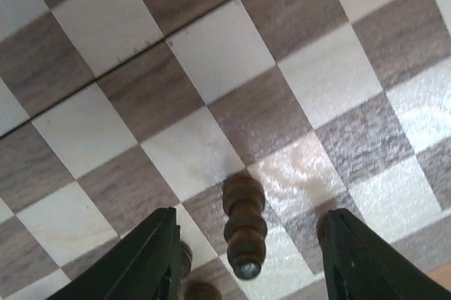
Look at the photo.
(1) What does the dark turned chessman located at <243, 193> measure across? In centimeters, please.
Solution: 1.4 centimeters
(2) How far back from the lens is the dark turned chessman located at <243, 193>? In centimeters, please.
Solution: 13.6 centimeters
